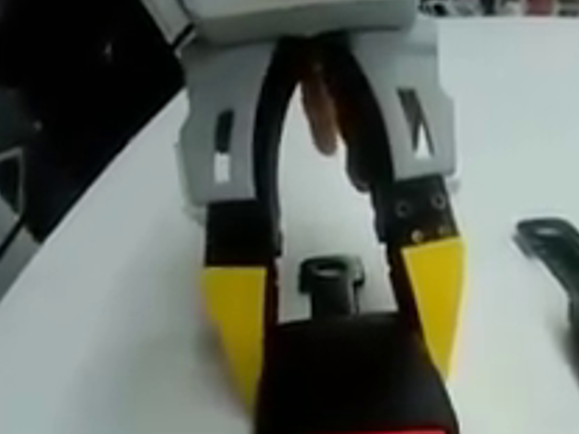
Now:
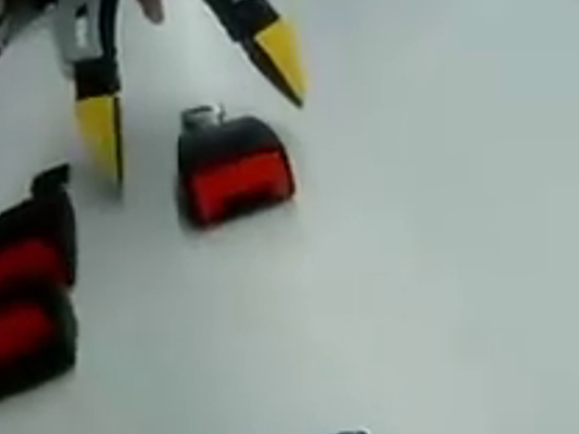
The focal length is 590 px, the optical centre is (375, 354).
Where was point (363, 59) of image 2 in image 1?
out of view
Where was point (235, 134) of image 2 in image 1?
out of view
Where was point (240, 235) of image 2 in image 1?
out of view
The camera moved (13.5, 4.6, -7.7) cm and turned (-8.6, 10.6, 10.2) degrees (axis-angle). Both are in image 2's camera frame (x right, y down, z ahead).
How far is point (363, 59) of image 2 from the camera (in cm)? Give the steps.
In image 1: out of view, so can't triangulate
Estimated depth: about 43.0 cm
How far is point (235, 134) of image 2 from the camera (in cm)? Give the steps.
In image 1: out of view, so can't triangulate
Estimated depth: about 26.3 cm
